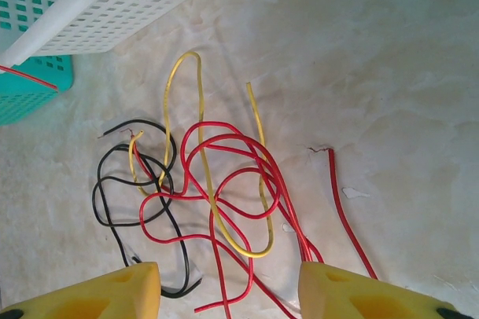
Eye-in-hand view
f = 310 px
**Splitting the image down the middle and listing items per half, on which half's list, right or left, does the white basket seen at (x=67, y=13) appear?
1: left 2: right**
1

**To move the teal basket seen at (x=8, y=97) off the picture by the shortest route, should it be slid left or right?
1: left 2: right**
1

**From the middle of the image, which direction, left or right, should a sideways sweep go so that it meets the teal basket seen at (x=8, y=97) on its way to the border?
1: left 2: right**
1

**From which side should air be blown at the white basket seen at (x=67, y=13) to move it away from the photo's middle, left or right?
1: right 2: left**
1

